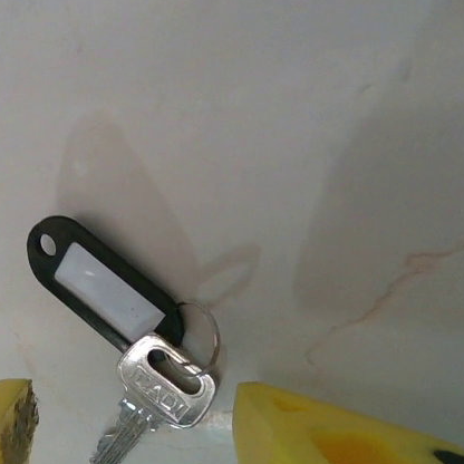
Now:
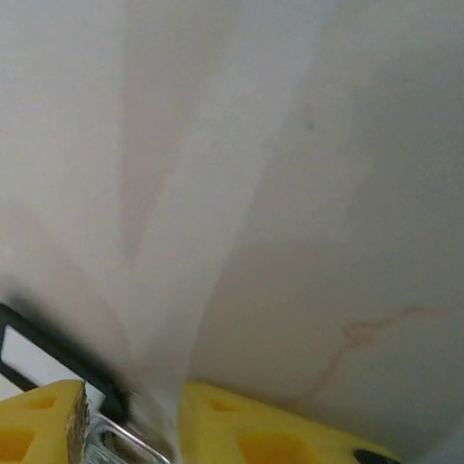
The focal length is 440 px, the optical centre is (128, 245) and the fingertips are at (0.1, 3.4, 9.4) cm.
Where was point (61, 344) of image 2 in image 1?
[127, 263]
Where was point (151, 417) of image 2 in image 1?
[205, 347]
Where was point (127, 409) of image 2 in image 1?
[183, 335]
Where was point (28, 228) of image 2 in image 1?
[107, 147]
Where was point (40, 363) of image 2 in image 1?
[101, 280]
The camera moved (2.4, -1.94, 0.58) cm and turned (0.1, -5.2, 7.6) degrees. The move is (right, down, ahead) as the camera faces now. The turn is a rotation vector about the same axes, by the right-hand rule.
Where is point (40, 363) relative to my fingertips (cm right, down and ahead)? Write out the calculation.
Same point in image 1: (101, 280)
Lens distortion: small
With the camera's turn undone = (101, 280) rotated by (-0.1, 5.2, -7.6) degrees = (146, 281)
Parallax in x = 146 - 40 = 106 px
Pixels from centre = 146 - 128 = 18 px
Depth = (focal length * move right - pixels from centre * move ahead) / parallax = (440 * 2.4 - 18 * 0.58) / 106 = (1056 - 10.44) / 106 = 1045.56 / 106 = 9.9 cm
Right of the camera = (x - centre x) * depth / focal length = (40 - 128) * 9.9 / 440 = -2.0 cm
Down from the camera = (y - centre y) * depth / focal length = (363 - 245) * 9.9 / 440 = 2.7 cm
From the fingertips = (right, down, depth) - fingertips = (-2.0, 2.7, 9.9) - (0.1, 3.4, 9.4) = (-2.1, -0.7, 0.5) cm
Between the fingers? maybe
